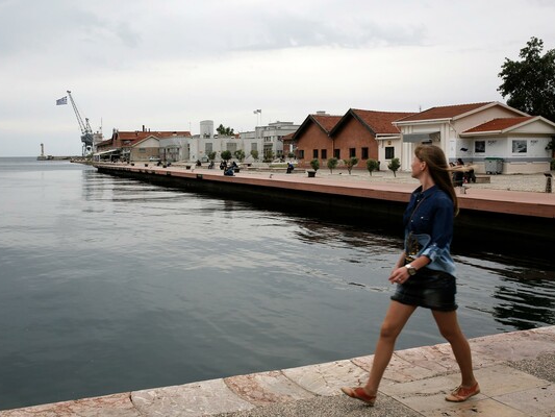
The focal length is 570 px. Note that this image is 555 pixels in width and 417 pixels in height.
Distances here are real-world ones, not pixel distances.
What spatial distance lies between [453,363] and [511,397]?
86cm

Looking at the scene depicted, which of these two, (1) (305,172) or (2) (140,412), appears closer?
(2) (140,412)

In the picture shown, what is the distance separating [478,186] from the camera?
85.3ft

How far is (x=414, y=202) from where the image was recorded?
4.34 meters

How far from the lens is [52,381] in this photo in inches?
265

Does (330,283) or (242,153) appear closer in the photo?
(330,283)

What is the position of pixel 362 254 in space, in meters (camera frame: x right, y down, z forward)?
(2.22, 1.20, 14.93)

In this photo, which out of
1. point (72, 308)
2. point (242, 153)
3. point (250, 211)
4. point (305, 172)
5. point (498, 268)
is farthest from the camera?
point (242, 153)

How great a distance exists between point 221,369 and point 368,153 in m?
42.7

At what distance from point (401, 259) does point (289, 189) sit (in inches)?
1012

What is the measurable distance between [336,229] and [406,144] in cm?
2460

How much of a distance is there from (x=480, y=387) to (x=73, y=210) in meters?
27.7

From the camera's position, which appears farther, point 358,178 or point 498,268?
point 358,178

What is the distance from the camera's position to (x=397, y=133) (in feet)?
150

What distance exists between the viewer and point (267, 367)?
702 centimetres

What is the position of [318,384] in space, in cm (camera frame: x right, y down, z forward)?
(33, 144, 472)

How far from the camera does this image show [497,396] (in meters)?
4.36

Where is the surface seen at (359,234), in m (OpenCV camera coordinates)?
(2.71, 0.84, 18.92)

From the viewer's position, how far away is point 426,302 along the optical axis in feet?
13.6

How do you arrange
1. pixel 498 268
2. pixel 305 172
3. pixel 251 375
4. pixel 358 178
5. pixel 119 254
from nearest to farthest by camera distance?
pixel 251 375, pixel 498 268, pixel 119 254, pixel 358 178, pixel 305 172

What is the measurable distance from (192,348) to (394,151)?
39098 mm

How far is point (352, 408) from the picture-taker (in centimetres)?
417

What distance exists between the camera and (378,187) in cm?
2525
